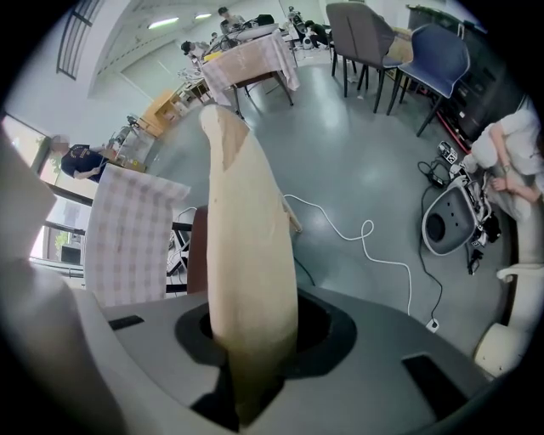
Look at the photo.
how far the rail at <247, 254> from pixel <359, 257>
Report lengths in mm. Approximately 722 mm
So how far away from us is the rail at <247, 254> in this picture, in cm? Approximately 6.2 cm
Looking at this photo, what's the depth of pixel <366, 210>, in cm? Approximately 60.5 cm
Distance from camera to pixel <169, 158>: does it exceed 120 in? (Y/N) N
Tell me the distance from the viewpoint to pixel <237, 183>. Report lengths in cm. Approximately 6.3 cm
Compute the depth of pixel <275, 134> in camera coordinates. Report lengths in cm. Approximately 93.1 cm
